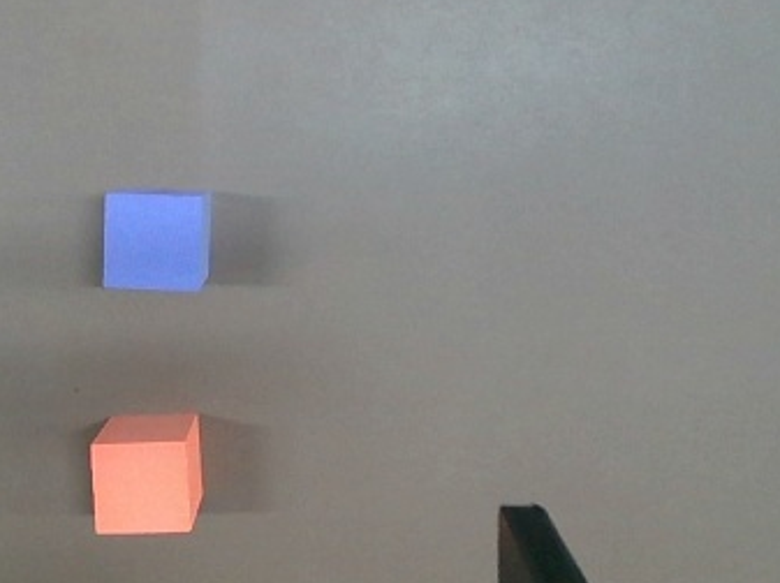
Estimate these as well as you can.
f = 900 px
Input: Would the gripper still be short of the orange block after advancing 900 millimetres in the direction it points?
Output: no
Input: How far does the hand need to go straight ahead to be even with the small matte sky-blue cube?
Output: 393 millimetres
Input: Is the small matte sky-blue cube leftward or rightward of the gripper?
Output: left
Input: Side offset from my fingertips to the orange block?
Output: left by 83 millimetres
